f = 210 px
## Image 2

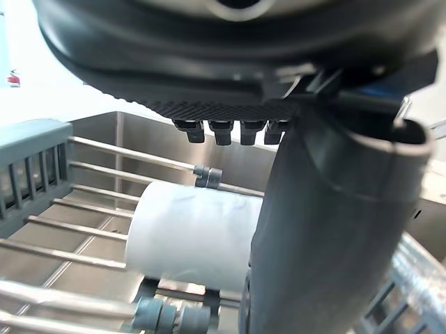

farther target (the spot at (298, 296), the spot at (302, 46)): spot at (298, 296)
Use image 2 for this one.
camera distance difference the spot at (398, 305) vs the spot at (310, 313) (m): 0.105
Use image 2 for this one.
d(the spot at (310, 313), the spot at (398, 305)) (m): 0.166
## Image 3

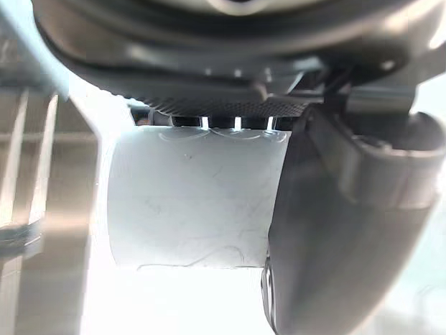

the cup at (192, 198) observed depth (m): 0.076
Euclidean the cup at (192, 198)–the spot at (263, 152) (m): 0.032
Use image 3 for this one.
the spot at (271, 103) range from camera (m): 0.061
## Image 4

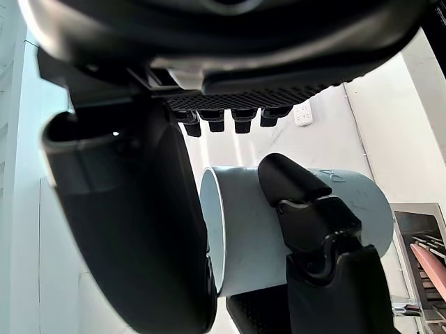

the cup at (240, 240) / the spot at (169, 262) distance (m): 0.049
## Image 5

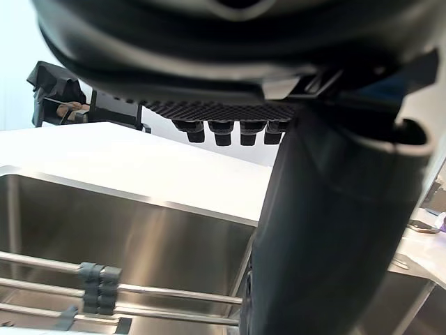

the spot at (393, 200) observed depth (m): 0.045
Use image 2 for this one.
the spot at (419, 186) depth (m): 0.043
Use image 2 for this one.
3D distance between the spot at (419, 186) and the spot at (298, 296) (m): 0.043
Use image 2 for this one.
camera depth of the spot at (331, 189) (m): 0.047
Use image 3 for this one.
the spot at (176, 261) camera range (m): 0.077
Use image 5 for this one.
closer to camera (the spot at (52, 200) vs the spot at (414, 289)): spot at (52, 200)
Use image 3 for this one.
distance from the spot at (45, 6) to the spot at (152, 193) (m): 0.055
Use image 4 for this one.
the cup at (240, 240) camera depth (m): 0.105
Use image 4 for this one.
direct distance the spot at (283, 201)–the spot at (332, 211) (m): 0.025
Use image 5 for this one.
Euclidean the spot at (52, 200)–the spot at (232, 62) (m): 0.342
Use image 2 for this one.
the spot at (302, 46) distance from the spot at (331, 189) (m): 0.030
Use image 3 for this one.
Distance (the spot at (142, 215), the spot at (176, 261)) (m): 0.021
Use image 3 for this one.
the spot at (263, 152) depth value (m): 0.082
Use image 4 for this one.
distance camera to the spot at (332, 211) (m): 0.082
